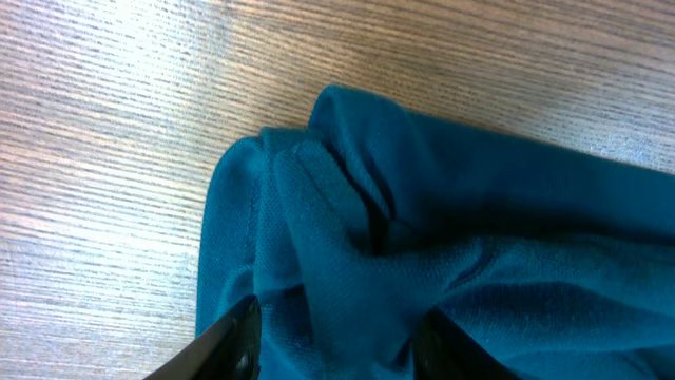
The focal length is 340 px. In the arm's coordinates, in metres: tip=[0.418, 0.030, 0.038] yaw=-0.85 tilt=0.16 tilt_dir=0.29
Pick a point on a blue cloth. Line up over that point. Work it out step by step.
Blue cloth: pixel (390, 212)
Going straight down, the gripper lands at: (333, 303)
Offset right in the picture ≈ 0.022 m
Offset up in the picture ≈ 0.016 m
Picture right, in the arm's axes = (cos(yaw), sin(yaw)) = (cos(-0.85), sin(-0.85)) = (0.660, -0.751)
Picture up, in the arm's axes = (-sin(yaw), cos(yaw)) = (0.751, 0.660)
Move = offset right * picture right + offset up * picture up = 0.022 * (0.660, -0.751) + 0.016 * (0.751, 0.660) = (0.027, -0.006) m
New position = tip + move = (0.418, 0.030) + (0.027, -0.006) = (0.445, 0.024) m
Length of the move = sqrt(0.027^2 + (-0.006)^2) = 0.028 m
Already lined up (within 0.02 m)? 0.028 >= 0.02, so no
